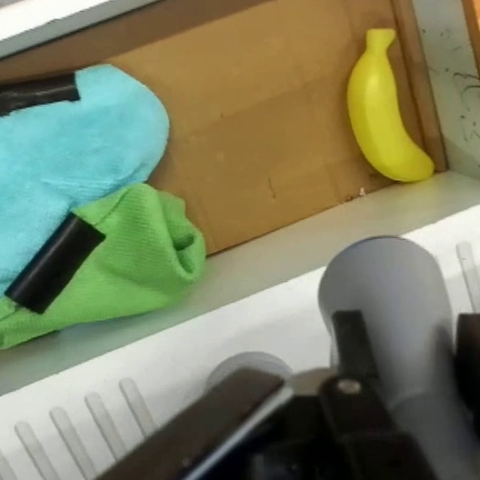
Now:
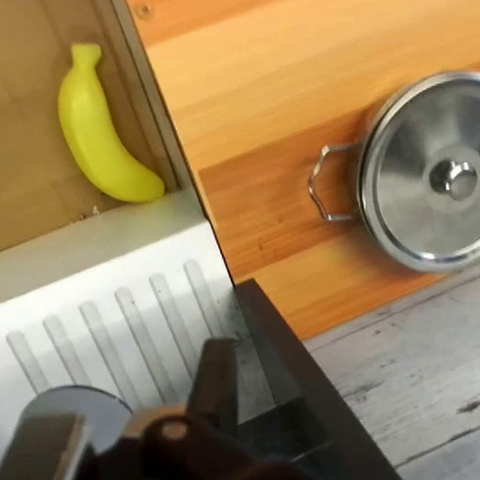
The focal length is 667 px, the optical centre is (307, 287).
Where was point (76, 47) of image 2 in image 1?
[372, 32]
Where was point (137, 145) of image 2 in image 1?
[412, 127]
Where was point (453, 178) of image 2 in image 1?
out of view
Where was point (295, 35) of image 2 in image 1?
out of view
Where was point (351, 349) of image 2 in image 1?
out of view
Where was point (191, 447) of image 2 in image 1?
on the gripper
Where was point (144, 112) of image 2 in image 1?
[427, 93]
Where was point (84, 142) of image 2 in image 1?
[374, 122]
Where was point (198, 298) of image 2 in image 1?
out of view
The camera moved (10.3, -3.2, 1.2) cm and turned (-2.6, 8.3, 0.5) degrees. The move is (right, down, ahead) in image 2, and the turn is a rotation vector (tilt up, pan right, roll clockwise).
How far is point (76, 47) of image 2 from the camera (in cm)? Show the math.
In image 1: (372, 32)
Lens distortion: small
Corrected for the turn = (372, 32) rotated by (2.6, -8.3, -0.5) degrees = (273, -3)
Shift in x = 273 - 76 = 197 px
Pixels from centre = 273 - 307 = -34 px
Depth = (focal length * move right - pixels from centre * move ahead) / shift = (667 * 10.3 - (-34) * 1.2) / 197 = (6870.1 - (-40.8)) / 197 = 6910.9 / 197 = 35.1 cm
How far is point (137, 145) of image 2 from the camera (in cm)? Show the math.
In image 1: (412, 127)
Lens distortion: small
Corrected for the turn = (412, 127) rotated by (2.6, -8.3, -0.5) degrees = (314, 96)
Shift in x = 314 - 137 = 177 px
Pixels from centre = 314 - 307 = 7 px
Depth = (focal length * move right - pixels from centre * move ahead) / shift = (667 * 10.3 - 7 * 1.2) / 177 = (6870.1 - 8.4) / 177 = 6861.7 / 177 = 38.8 cm
